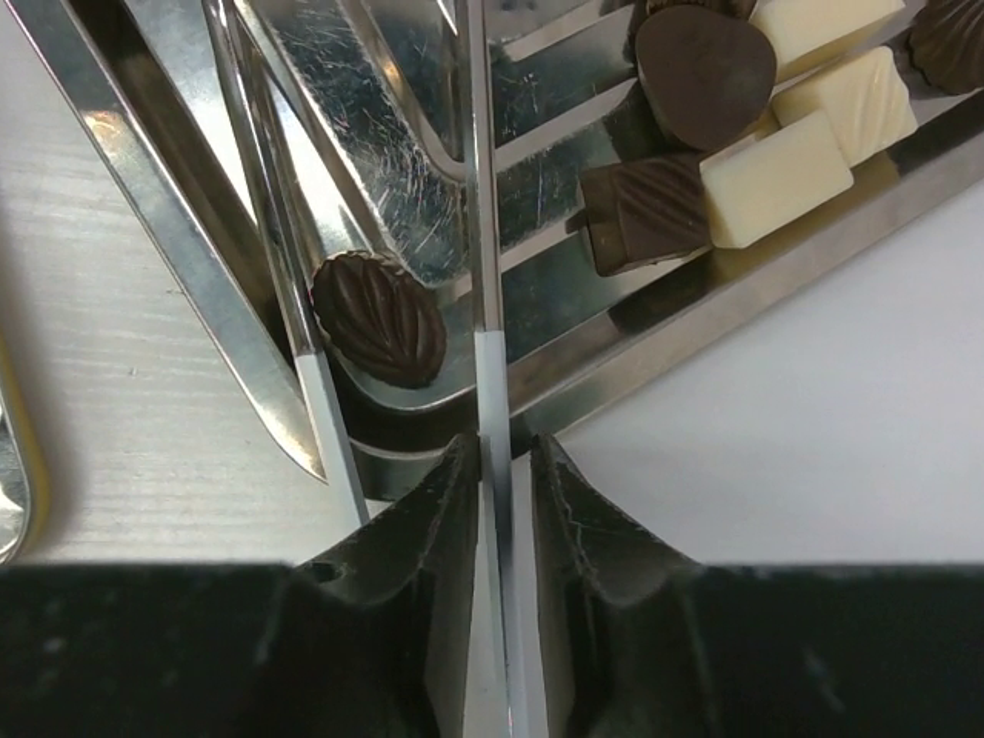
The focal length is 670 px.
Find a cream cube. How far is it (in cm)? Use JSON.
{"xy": [814, 29], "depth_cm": 15.5}
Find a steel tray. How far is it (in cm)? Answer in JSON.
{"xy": [362, 54], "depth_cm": 15.7}
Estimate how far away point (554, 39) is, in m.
0.165
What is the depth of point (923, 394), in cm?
18.9
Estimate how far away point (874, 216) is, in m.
0.171
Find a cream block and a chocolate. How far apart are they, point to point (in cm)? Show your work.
Cream block: pixel (769, 180), depth ≈ 16.0 cm
Chocolate: pixel (375, 308), depth ≈ 14.9 cm
Offset in the image plane ≈ 9.8 cm
Depth offset = 16.0 - 14.9 = 1.1 cm
Straight-line distance = √(offset in the image plane² + depth offset²) = √(9.8² + 1.1²) = 9.9 cm
